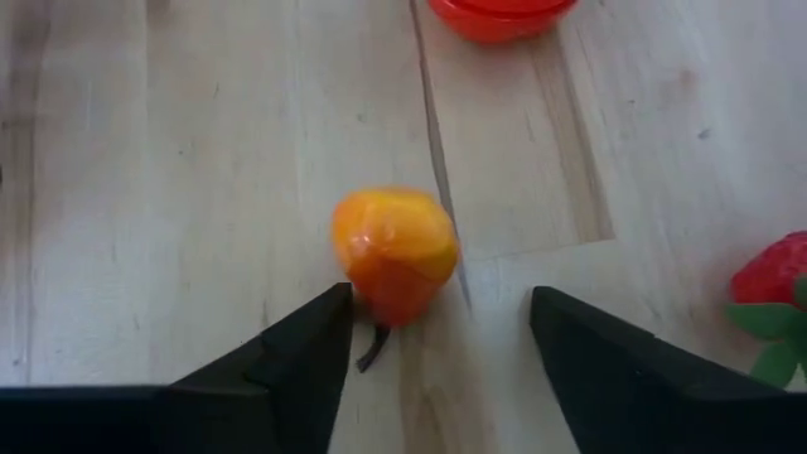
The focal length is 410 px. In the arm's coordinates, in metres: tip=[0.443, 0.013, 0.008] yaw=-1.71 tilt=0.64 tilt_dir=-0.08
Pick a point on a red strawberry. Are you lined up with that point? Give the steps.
Red strawberry: at (763, 283)
Spot straight below the gripper: (444, 301)
Gap right in the image ≈ 0.073 m
Gap up in the image ≈ 0.002 m
Image right, in the arm's axes = (cos(yaw), sin(yaw)) = (cos(-1.71), sin(-1.71)) = (-0.139, -0.990)
Image up, in the arm's axes = (-sin(yaw), cos(yaw)) = (0.990, -0.139)
Move = gap right * image right + gap up * image up = 0.073 * (-0.139, -0.990) + 0.002 * (0.990, -0.139) = (-0.008, -0.073) m
New position = tip + move = (0.443, 0.013) + (-0.008, -0.073) = (0.435, -0.060) m
Distance to move = sqrt((-0.008)^2 + (-0.073)^2) = 0.073 m
Lined up (within 0.02 m)? 0.073 >= 0.02, so no
